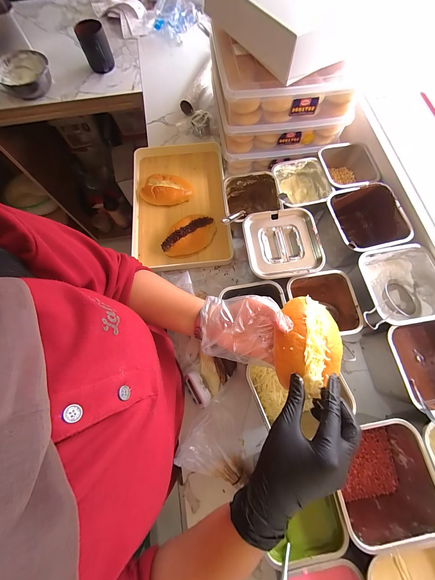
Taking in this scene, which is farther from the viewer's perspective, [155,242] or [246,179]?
[155,242]

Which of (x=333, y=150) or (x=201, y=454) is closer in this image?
(x=201, y=454)

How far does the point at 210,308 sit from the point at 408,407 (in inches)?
16.55

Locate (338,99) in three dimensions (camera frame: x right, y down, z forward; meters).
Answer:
(0.236, -0.369, 0.429)

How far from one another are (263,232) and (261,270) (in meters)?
0.084

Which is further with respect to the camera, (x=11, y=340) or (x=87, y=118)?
(x=87, y=118)

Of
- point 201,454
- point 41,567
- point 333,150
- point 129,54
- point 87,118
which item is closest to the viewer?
point 41,567

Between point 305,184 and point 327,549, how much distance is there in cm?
66.0

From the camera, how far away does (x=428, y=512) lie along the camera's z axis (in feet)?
1.024

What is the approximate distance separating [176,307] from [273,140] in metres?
0.442

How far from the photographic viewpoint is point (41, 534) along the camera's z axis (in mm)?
130

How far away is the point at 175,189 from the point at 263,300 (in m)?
0.394

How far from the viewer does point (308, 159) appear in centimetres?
49.3

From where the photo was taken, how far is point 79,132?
3.562 ft

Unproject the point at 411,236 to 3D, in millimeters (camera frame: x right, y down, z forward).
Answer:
(362, -99, 409)

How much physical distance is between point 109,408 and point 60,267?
0.480 ft

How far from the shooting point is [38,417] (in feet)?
0.488

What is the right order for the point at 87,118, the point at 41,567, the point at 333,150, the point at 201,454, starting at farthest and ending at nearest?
the point at 87,118 > the point at 333,150 > the point at 201,454 > the point at 41,567

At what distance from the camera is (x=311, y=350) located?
0.272m

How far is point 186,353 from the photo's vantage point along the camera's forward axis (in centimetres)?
47.1

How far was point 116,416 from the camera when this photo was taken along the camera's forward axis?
0.663 ft

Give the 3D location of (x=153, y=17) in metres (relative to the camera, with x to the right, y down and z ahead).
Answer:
(-0.216, -0.932, 0.770)

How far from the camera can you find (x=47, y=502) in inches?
5.43
